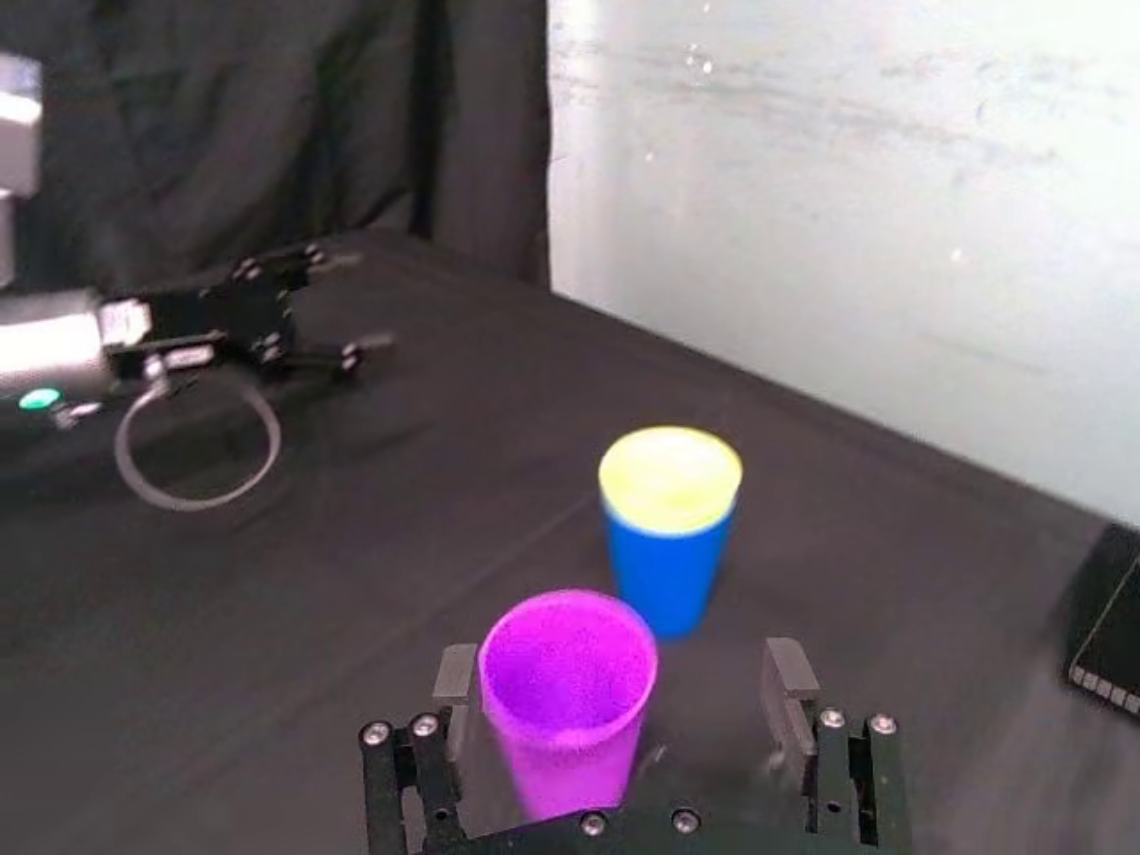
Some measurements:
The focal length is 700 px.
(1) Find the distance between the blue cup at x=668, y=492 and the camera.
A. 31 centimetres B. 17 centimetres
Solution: A. 31 centimetres
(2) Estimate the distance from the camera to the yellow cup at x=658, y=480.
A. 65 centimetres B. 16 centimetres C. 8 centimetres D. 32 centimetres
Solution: D. 32 centimetres
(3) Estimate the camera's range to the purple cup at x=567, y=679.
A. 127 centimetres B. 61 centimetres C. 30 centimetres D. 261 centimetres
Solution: C. 30 centimetres
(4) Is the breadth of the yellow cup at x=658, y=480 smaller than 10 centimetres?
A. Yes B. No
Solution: A. Yes
